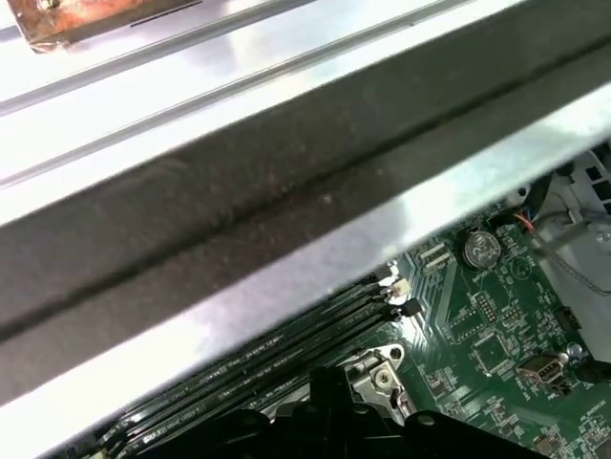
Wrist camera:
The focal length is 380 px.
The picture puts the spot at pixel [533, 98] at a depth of 4 centimeters.
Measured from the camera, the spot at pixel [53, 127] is 20 centimeters away.
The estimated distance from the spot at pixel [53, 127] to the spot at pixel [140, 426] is 16 centimeters.
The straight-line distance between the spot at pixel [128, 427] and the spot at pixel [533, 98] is 18 centimeters.
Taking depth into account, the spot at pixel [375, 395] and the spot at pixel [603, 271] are 16 centimeters apart.
